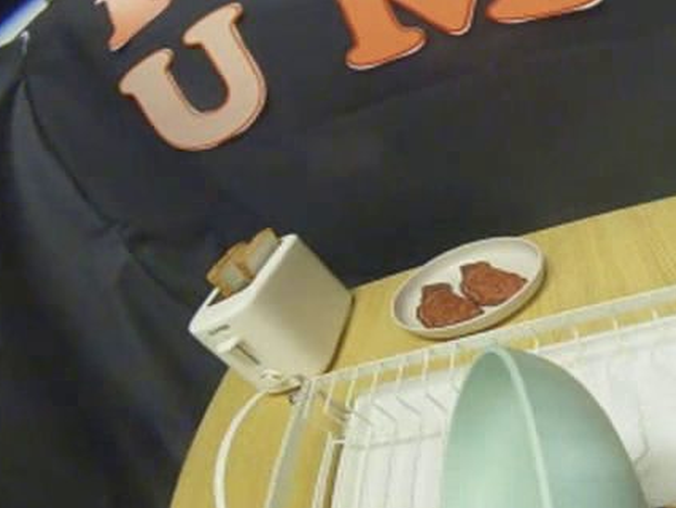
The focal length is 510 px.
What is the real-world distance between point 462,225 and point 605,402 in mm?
462

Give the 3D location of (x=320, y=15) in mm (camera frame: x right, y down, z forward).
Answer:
(-74, -384, 670)

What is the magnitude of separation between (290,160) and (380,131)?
16.0cm

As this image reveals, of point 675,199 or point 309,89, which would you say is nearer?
point 675,199

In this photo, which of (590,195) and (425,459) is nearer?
(425,459)

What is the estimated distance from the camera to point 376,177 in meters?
0.775

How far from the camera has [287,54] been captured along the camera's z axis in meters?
0.719

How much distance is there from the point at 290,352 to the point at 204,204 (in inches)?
16.45

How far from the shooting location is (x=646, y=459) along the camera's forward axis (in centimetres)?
27.2

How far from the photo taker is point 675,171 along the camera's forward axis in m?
0.595

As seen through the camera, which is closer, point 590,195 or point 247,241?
point 590,195

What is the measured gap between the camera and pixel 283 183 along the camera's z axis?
32.95 inches

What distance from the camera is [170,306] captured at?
1.033m

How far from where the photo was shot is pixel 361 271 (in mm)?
868

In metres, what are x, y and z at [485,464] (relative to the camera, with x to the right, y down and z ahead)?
(0.062, 0.111, 0.212)

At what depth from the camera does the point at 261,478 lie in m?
0.530

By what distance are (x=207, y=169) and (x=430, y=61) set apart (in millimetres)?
431

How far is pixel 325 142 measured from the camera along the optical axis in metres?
0.775

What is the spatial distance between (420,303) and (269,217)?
1.166 ft

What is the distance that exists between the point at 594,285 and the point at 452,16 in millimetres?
444

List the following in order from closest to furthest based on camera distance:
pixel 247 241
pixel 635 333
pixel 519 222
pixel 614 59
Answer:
pixel 635 333 < pixel 614 59 < pixel 519 222 < pixel 247 241

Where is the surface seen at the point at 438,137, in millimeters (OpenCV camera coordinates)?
(130, -188, 708)

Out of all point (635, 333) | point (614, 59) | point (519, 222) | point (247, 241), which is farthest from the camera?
point (247, 241)
